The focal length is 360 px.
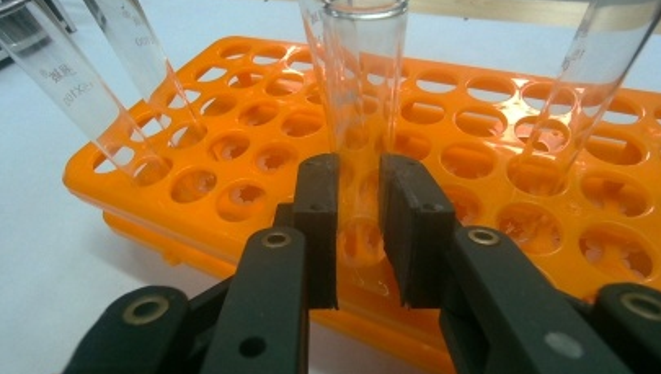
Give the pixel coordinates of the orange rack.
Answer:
[510, 147]

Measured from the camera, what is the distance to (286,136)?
0.474ft

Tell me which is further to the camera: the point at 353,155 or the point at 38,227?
the point at 38,227

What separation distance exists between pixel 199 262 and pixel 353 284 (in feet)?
0.258

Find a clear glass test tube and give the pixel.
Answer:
(363, 92)

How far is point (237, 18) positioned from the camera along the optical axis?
345 millimetres

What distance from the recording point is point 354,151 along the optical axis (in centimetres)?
8.3

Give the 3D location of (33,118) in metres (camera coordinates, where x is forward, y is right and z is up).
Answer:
(0.266, -0.223, 0.051)

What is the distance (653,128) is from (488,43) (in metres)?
0.167

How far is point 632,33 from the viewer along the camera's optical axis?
8.3 cm

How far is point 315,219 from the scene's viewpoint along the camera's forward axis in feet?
0.255

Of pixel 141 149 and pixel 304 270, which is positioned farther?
pixel 141 149

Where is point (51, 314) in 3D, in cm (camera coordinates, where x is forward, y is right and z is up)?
(15.7, -12.4, -5.7)

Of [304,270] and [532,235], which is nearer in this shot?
[304,270]

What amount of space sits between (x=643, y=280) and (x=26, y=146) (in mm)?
331

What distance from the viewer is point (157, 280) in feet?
0.534

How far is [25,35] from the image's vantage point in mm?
93

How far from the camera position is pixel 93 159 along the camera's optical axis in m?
0.150

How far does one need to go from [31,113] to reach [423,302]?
1.062ft
